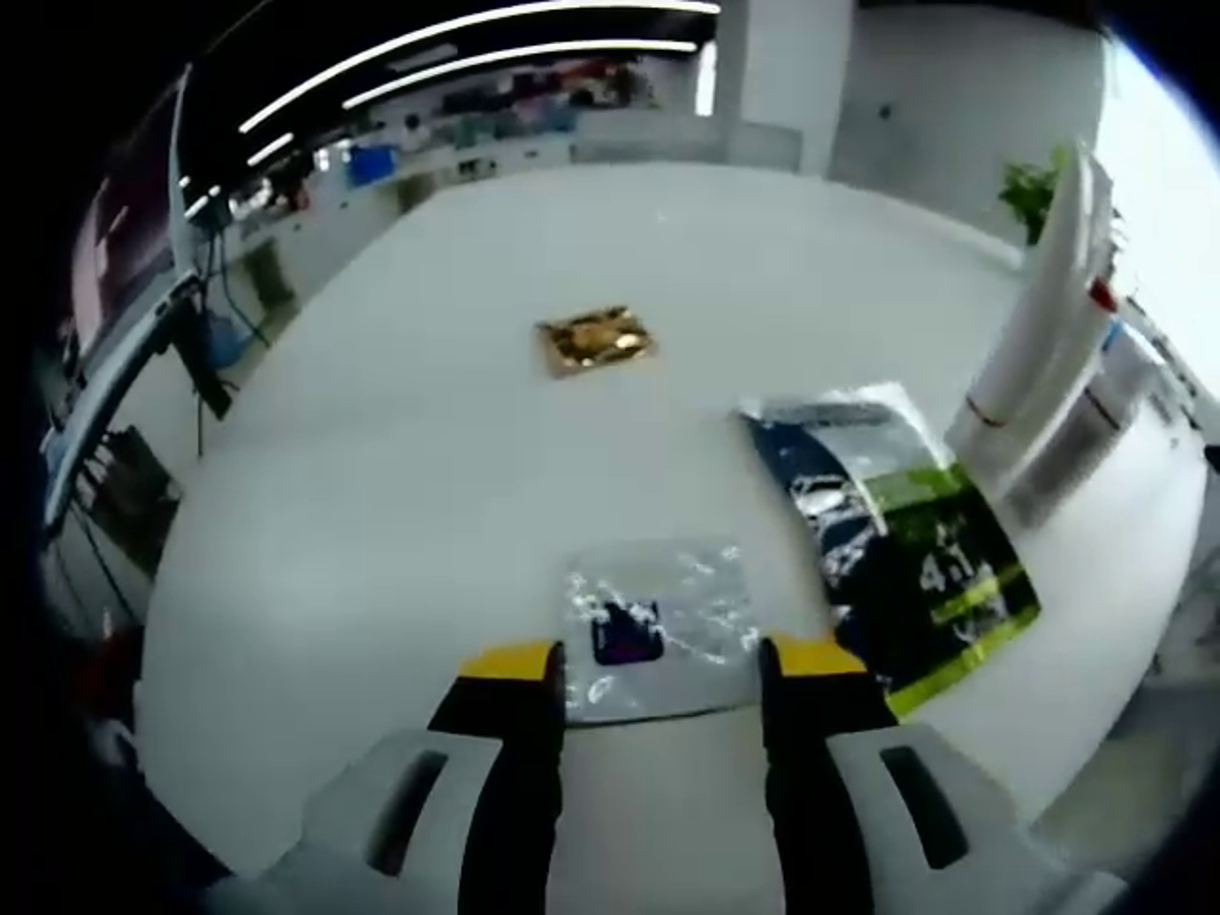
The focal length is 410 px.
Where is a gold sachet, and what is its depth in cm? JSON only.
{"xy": [595, 340], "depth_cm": 23.2}
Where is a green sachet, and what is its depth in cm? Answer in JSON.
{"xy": [896, 544], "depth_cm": 13.9}
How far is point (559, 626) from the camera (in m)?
0.127
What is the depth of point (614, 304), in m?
0.263
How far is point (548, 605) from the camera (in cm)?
13.2
